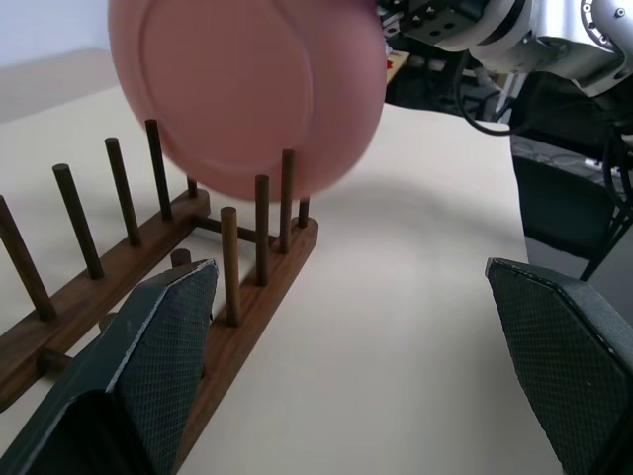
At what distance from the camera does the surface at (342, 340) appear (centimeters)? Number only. 24.4
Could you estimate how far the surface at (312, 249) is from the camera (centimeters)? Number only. 31.7
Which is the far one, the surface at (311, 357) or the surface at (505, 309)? surface at (311, 357)
